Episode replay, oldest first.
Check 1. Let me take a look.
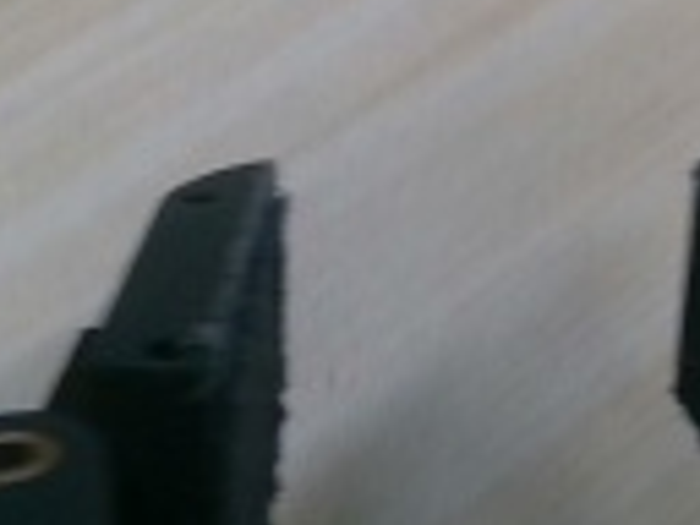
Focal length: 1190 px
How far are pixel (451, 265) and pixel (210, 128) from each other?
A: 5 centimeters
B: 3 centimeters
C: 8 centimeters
B: 3 centimeters
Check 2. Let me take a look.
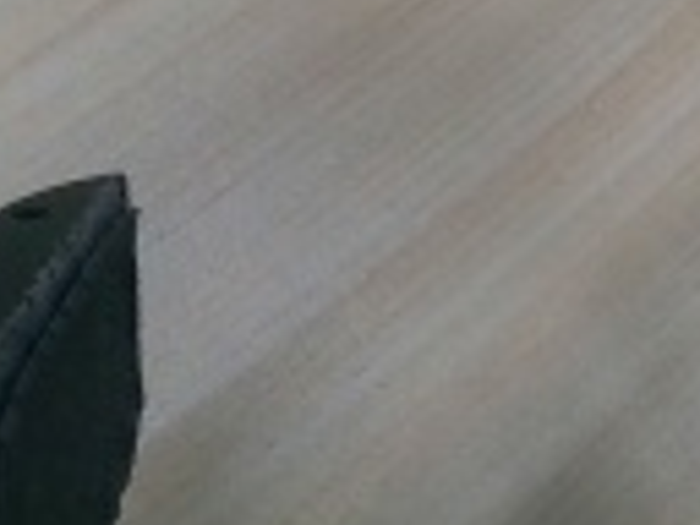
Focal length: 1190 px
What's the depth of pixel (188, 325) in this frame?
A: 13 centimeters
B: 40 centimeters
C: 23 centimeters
A: 13 centimeters
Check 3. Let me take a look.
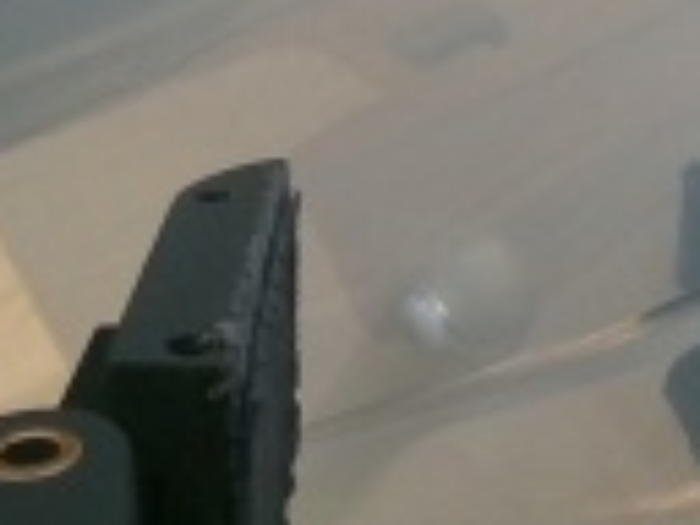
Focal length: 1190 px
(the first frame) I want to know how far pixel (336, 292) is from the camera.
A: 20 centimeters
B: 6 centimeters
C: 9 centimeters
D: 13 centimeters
D: 13 centimeters
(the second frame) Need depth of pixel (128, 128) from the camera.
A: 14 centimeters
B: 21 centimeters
A: 14 centimeters
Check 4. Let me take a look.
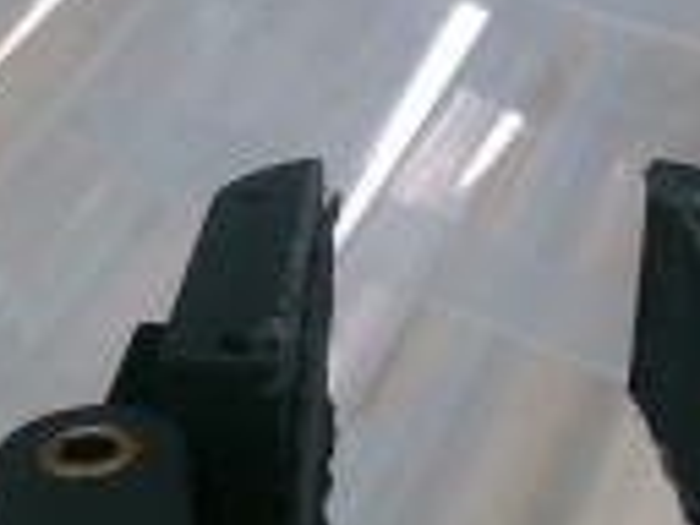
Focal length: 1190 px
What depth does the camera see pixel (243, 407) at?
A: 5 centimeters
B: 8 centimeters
B: 8 centimeters
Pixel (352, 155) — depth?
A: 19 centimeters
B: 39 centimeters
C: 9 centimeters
B: 39 centimeters
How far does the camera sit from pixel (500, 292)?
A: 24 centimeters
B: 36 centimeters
B: 36 centimeters
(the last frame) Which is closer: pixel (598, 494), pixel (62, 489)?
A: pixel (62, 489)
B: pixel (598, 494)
A: pixel (62, 489)
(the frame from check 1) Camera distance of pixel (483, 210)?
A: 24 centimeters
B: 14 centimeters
B: 14 centimeters
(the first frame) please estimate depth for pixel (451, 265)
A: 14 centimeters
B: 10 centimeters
A: 14 centimeters
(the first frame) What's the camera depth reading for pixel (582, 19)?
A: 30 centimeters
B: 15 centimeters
B: 15 centimeters
